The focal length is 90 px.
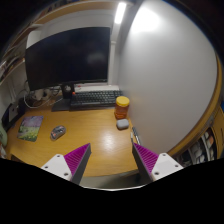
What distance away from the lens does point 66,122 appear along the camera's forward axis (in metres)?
0.472

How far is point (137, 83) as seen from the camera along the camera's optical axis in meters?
0.405

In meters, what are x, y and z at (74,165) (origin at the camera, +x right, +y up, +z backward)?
(-0.046, -0.066, -0.085)

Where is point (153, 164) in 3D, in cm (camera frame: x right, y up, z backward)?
(5.0, -6.3, -8.2)

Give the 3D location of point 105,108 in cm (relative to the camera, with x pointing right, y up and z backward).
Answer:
(-4.5, 2.1, -58.5)

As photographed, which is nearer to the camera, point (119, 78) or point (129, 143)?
point (129, 143)

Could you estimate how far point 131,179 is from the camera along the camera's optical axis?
850 millimetres

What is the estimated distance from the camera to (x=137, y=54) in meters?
0.348

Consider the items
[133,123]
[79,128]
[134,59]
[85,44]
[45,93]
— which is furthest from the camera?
[45,93]

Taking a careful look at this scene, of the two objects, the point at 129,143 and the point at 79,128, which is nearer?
the point at 129,143

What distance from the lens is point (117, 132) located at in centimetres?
46.5

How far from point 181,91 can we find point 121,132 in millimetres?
364

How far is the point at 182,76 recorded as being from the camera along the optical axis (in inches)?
6.07

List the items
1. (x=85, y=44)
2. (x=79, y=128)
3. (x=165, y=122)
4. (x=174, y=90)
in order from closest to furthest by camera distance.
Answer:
(x=174, y=90) → (x=165, y=122) → (x=85, y=44) → (x=79, y=128)

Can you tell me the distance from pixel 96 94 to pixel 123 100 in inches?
8.20

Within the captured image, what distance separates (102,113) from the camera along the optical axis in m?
0.558

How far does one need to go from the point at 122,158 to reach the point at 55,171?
351 millimetres

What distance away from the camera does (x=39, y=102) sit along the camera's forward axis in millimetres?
574

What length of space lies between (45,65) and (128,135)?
622 millimetres

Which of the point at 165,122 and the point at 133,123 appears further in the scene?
the point at 133,123

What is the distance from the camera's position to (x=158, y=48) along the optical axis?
0.206 metres

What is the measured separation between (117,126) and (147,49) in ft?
1.379

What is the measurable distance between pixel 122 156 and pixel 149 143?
0.448ft
